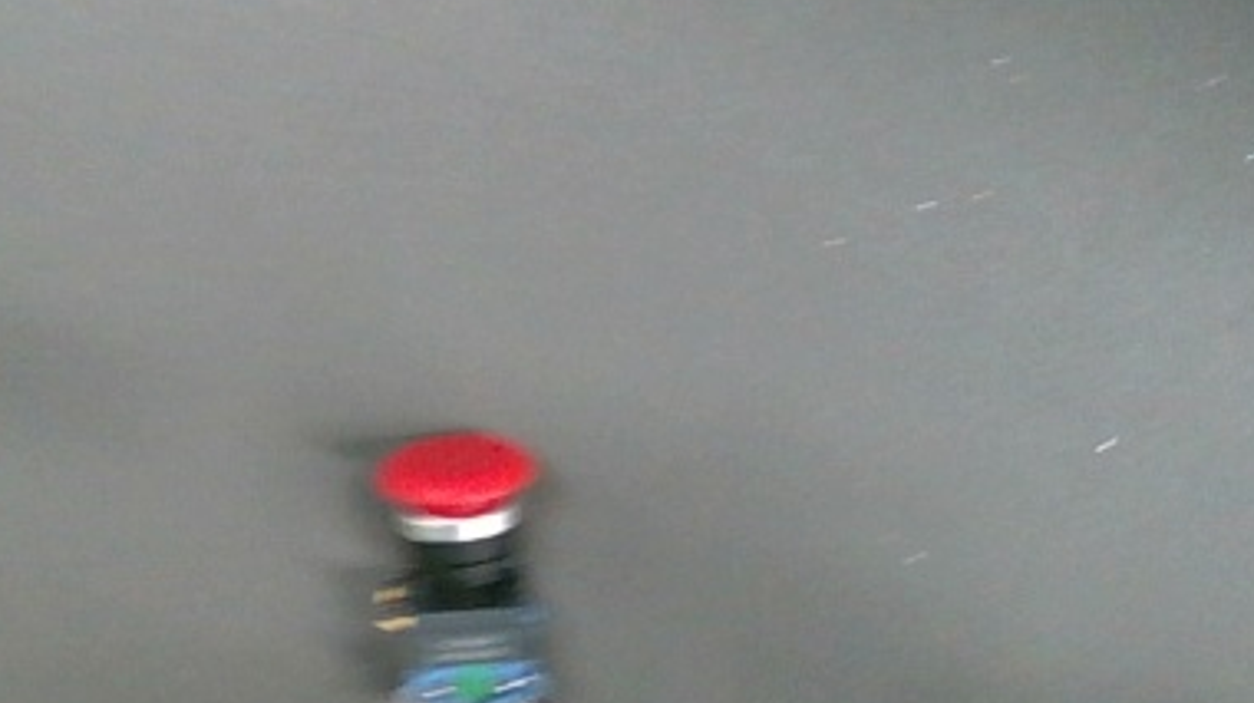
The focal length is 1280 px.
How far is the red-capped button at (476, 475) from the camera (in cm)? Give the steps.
Real size ≈ 4.2 cm
Endpoints: (374, 475), (536, 475)
Size in the image = 536 − 374 = 162 px
Depth = focal length × real size ÷ size in the image = 1280 × 4.2 ÷ 162 = 33.2 cm
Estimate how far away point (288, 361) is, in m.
0.340
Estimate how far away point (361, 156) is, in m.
0.326
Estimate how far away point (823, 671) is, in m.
0.358
